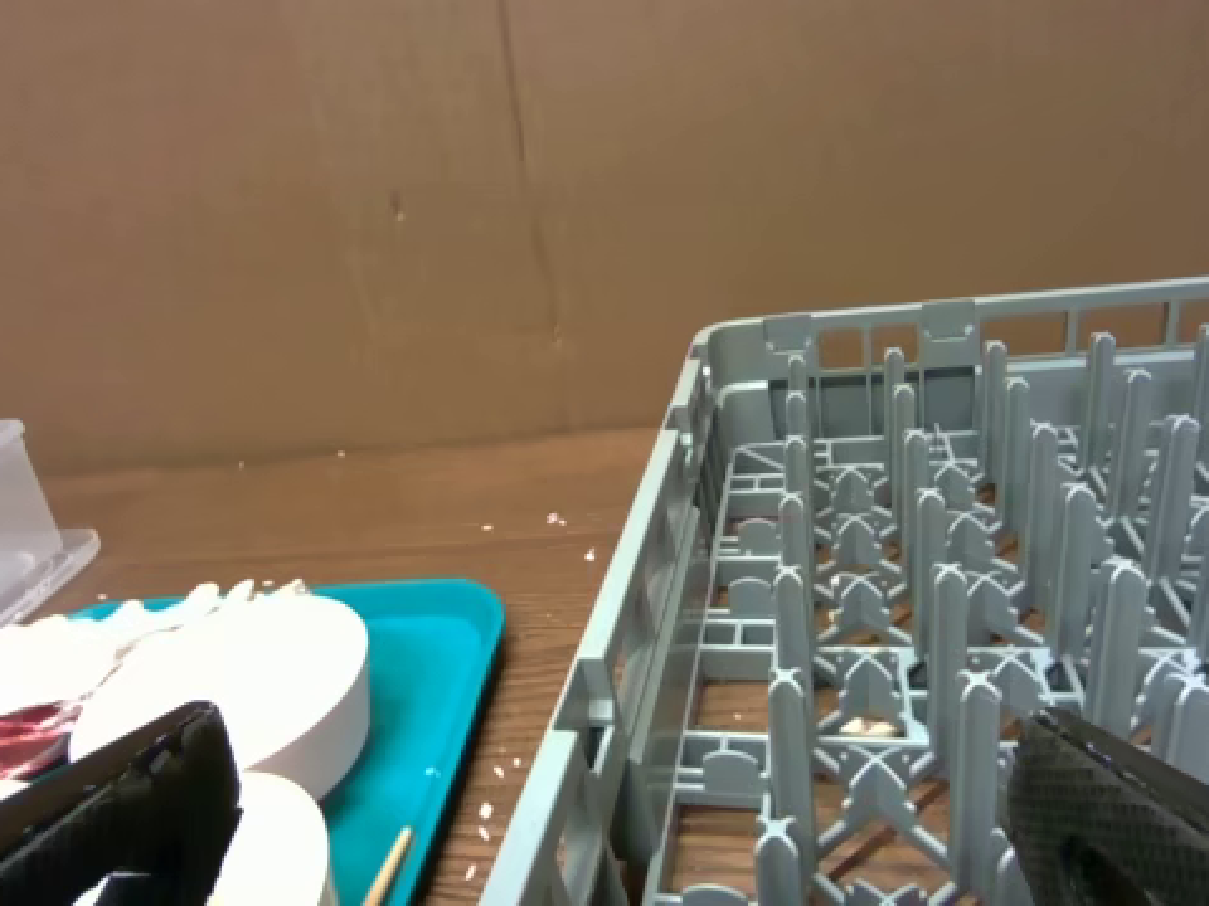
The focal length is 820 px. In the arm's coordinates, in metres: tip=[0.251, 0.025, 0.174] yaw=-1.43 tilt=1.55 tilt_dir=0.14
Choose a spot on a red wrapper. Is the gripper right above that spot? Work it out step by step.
Red wrapper: pixel (3, 746)
Where the gripper would land: below the picture
Offset right in the picture ≈ -0.308 m
Offset up in the picture ≈ 0.199 m
Picture right, in the arm's axes = (cos(yaw), sin(yaw)) = (cos(-1.43), sin(-1.43)) = (0.140, -0.990)
Picture up, in the arm's axes = (-sin(yaw), cos(yaw)) = (0.990, 0.140)
Move = offset right · picture right + offset up · picture up = -0.308 · (0.140, -0.990) + 0.199 · (0.990, 0.140) = (0.154, 0.333) m
New position = tip + move = (0.251, 0.025) + (0.154, 0.333) = (0.405, 0.358) m
Distance to move = √(0.154² + 0.333²) = 0.367 m
Lined up (within 0.02 m)? 0.367 ≥ 0.02, so no
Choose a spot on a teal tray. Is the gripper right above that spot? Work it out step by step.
Teal tray: pixel (434, 620)
Where the gripper would land: below the picture
Offset right in the picture ≈ -0.133 m
Offset up in the picture ≈ 0.292 m
Picture right, in the arm's axes = (cos(yaw), sin(yaw)) = (cos(-1.43), sin(-1.43)) = (0.140, -0.990)
Picture up, in the arm's axes = (-sin(yaw), cos(yaw)) = (0.990, 0.140)
Move = offset right · picture right + offset up · picture up = -0.133 · (0.140, -0.990) + 0.292 · (0.990, 0.140) = (0.270, 0.173) m
New position = tip + move = (0.251, 0.025) + (0.270, 0.173) = (0.521, 0.198) m
Distance to move = √(0.270² + 0.173²) = 0.321 m
Lined up (within 0.02 m)? 0.321 ≥ 0.02, so no
